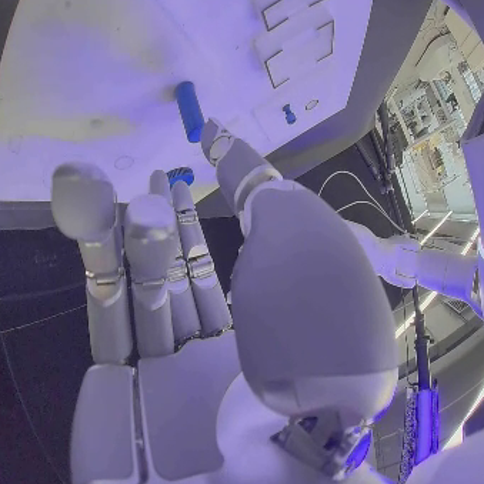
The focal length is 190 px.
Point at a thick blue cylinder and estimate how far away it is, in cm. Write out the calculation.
Pixel: (193, 120)
Edges: (182, 83), (198, 140)
Apparent size = sqrt((198 - 182)^2 + (140 - 83)^2) = 59 px
Real size ≈ 4.3 cm
Depth = focal length * real size / apparent size = 190 * 4.3 / 59 = 13.8 cm
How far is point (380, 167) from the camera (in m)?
0.68
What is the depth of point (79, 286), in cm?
55.3
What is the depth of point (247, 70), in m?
0.17
